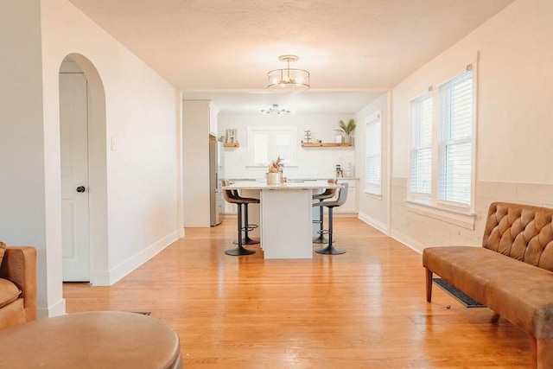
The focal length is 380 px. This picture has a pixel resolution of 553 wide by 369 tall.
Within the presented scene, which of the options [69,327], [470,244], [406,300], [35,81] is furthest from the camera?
[470,244]

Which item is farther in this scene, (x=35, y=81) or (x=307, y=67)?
(x=307, y=67)

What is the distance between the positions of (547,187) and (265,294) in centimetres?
231

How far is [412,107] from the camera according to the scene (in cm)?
531

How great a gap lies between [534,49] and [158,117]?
13.9 ft

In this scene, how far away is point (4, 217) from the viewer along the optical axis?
269 centimetres

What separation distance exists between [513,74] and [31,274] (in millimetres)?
3764

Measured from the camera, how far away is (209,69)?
4.97 m

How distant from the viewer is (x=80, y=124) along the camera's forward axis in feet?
12.1

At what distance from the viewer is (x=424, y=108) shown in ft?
16.5

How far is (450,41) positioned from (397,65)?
0.91 m

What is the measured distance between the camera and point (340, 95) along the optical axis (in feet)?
22.5

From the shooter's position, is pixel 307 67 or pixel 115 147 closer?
pixel 115 147

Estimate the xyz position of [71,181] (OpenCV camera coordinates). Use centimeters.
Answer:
(-198, -3, 370)

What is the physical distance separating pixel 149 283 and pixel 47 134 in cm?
171

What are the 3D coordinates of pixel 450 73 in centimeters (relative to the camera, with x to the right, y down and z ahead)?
(189, -120, 415)

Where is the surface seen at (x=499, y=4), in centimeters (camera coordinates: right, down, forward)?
(181, -145, 310)

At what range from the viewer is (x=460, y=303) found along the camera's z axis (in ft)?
10.0

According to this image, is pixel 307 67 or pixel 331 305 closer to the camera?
pixel 331 305

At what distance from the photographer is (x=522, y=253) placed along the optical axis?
2.66 m

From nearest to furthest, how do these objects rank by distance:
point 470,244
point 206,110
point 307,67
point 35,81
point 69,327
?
point 69,327 < point 35,81 < point 470,244 < point 307,67 < point 206,110

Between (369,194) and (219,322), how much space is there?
554 cm

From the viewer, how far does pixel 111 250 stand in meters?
3.73
